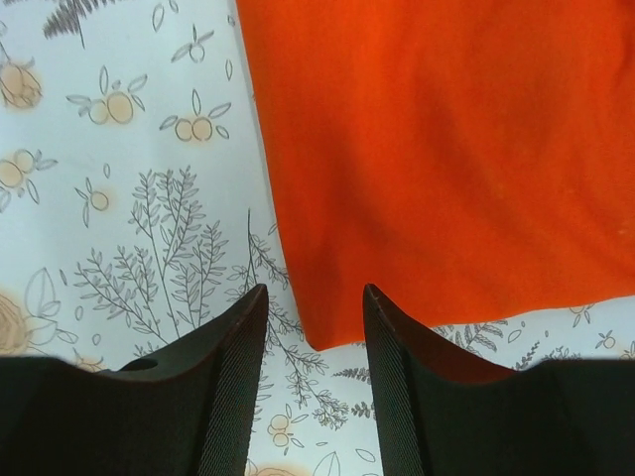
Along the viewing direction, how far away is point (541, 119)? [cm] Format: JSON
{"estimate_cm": 15.8}
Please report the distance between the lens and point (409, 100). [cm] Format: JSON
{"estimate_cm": 15.7}
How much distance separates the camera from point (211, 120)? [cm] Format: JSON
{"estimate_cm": 17.0}
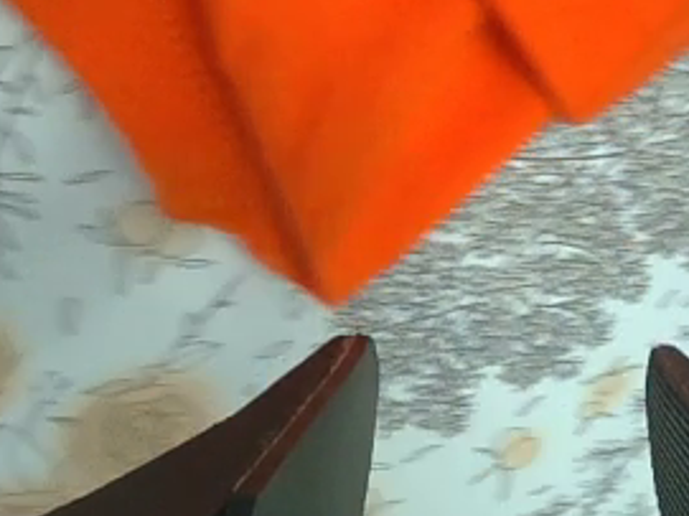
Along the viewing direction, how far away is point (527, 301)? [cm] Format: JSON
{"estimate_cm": 24.0}
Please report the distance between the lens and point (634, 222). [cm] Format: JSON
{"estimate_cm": 23.7}
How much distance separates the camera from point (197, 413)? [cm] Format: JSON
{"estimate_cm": 23.0}
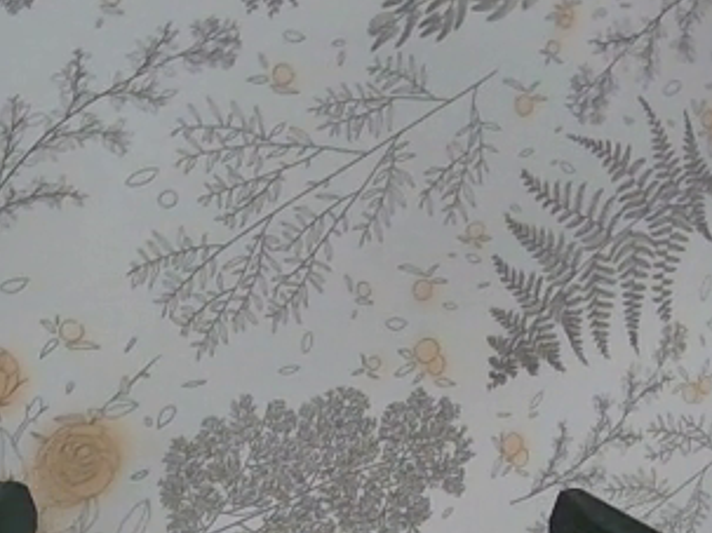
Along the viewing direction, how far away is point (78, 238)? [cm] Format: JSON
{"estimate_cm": 30.0}
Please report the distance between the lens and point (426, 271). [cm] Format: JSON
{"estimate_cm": 36.6}
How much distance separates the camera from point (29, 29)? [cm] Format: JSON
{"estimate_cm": 29.4}
